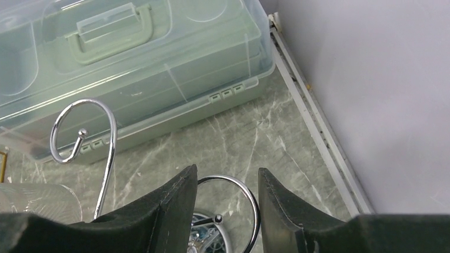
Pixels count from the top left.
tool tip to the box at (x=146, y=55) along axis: 8.4 in
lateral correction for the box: 4.4 in to the left
